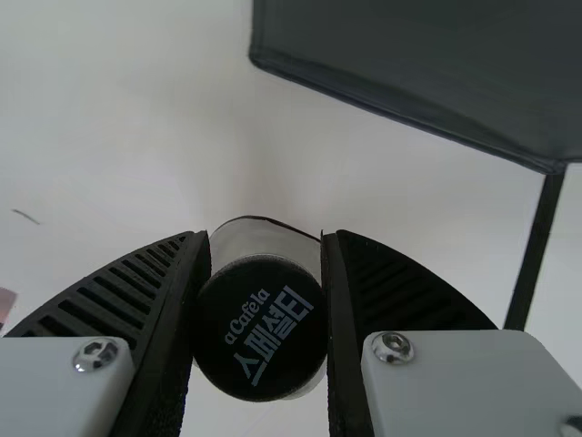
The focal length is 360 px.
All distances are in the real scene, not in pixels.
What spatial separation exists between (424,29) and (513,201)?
194 mm

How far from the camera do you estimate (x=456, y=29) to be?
0.191 metres

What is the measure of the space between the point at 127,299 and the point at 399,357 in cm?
6.2

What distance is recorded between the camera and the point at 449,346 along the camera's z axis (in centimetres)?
6.4

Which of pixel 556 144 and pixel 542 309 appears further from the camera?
pixel 542 309

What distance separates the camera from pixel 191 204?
0.287 meters

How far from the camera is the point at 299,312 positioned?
91mm

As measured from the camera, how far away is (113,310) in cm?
8.1

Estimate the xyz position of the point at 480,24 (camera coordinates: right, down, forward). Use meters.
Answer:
(0.097, -0.100, 0.182)

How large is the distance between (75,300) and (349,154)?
0.841ft

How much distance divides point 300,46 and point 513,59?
0.455 feet

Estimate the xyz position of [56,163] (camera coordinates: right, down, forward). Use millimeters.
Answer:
(-185, -43, 278)

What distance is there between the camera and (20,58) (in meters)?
0.283

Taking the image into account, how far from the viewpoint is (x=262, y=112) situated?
0.300 metres

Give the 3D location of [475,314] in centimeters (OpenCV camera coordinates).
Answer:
(4.0, 2.1, 7.8)

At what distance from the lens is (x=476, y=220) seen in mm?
312

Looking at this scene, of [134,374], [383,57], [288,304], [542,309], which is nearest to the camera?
[134,374]

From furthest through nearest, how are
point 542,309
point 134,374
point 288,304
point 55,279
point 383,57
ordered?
point 542,309 > point 55,279 > point 383,57 > point 288,304 > point 134,374

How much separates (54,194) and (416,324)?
0.966 feet

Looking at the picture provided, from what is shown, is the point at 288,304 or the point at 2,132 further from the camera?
the point at 2,132

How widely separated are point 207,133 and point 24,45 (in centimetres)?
16.2

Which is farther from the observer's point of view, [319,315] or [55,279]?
[55,279]

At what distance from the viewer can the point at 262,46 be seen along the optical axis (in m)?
0.283
